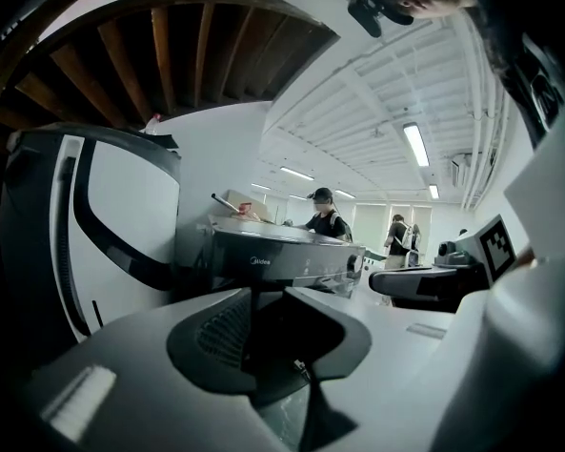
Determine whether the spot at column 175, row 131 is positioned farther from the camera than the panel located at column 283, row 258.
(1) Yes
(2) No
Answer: (1) Yes
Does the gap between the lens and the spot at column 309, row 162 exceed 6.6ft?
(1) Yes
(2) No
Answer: (1) Yes
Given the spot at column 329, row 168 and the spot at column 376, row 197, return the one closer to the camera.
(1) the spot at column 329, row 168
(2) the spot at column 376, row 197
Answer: (1) the spot at column 329, row 168
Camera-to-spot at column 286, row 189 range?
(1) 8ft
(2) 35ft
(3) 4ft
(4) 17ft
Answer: (4) 17ft
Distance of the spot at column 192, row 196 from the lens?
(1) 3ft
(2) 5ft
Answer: (2) 5ft
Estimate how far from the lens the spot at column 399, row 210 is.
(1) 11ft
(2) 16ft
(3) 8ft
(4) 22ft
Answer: (2) 16ft
